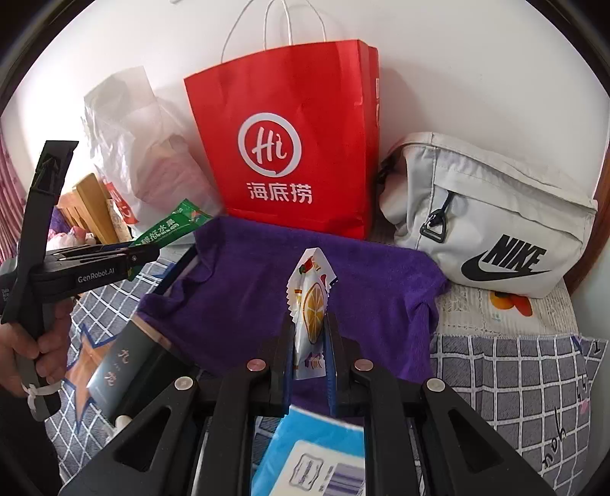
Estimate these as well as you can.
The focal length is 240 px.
1. Point x=243, y=175 is further than the white candy packet @ x=311, y=301 by how much?
A: 27.8 centimeters
B: 8.6 centimeters
C: 18.8 centimeters
D: 12.7 centimeters
C: 18.8 centimeters
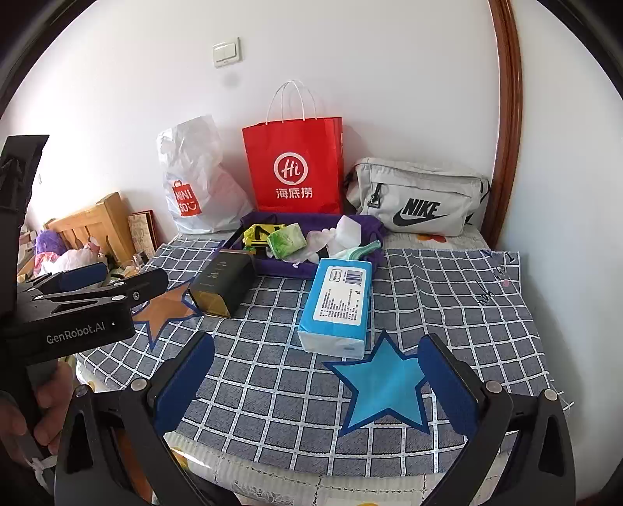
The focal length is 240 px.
2. Point x=161, y=195 is further than the checked cloth @ x=272, y=389 by how much?
A: 127.9 centimeters
B: 49.1 centimeters
C: 30.4 centimeters
D: 79.3 centimeters
B: 49.1 centimeters
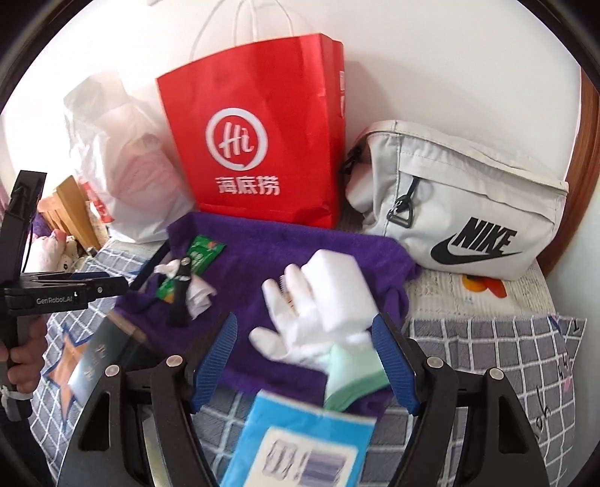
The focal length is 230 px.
3. The white plastic bag @ x=124, y=161 is further than the white sponge block @ x=338, y=292 by how much?
A: 7.5 centimeters
B: 4.1 centimeters
B: 4.1 centimeters
